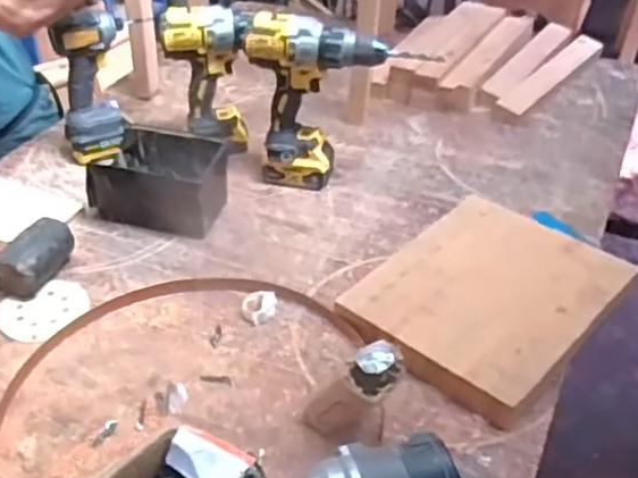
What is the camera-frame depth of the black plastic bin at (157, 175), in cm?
111.3
